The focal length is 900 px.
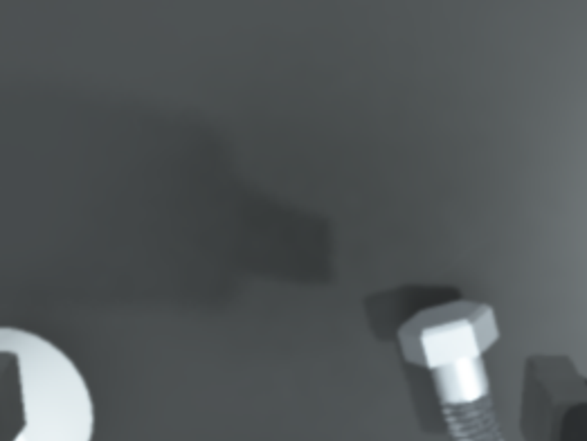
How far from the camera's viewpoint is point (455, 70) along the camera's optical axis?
202mm

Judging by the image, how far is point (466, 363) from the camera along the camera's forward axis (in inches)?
7.75

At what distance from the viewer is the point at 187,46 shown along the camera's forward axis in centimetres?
20.7

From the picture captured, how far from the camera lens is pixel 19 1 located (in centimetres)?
21.0

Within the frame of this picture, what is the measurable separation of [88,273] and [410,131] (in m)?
0.083

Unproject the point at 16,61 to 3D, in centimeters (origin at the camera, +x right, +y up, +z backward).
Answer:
(-6.3, 3.5, -21.2)

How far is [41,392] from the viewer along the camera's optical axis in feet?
0.668

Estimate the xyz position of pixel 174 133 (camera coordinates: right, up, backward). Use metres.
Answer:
(-0.027, 0.019, -0.211)

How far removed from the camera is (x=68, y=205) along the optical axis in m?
0.216

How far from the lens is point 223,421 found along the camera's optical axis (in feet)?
0.726

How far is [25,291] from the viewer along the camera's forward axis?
0.726 feet
